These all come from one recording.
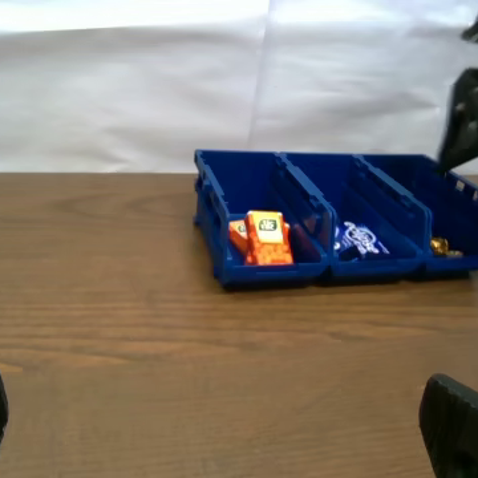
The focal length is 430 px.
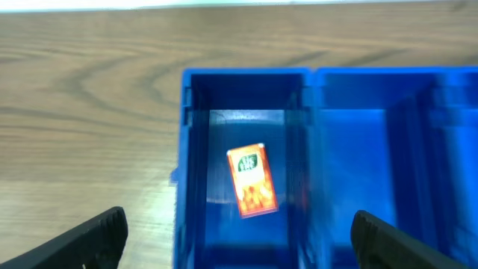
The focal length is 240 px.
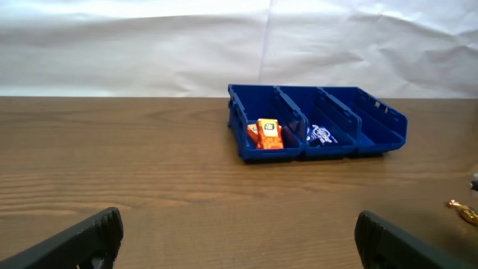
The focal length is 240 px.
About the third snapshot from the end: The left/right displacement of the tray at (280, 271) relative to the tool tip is 5.1 cm right.
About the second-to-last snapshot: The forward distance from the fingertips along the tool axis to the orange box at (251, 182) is 10.9 cm.
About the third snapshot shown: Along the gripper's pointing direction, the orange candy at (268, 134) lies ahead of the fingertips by 29.7 cm.
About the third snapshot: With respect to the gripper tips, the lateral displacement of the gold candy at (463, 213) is 31.1 cm right.
